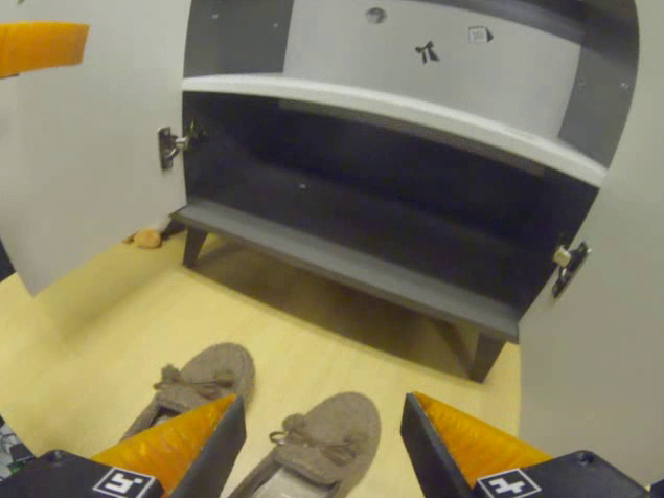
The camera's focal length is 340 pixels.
Operator: How much farther into the scene does the shoe cabinet near (381,187) lie than the wooden floor near (87,343)?
Robot: 247 millimetres
Operator: Now find how far point (357,222) is from the wooden floor near (87,343).
Robot: 407 millimetres
Operator: Point (493,73) is how far from the camera?
Robot: 411 millimetres
